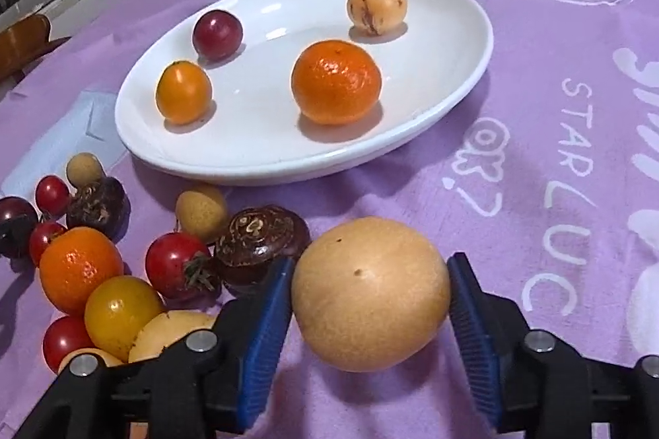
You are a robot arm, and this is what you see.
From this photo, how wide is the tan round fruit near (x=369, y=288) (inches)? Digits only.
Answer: 1.8
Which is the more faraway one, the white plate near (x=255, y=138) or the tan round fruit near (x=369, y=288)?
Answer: white plate
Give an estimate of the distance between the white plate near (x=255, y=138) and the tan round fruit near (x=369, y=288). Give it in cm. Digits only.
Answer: 15.0
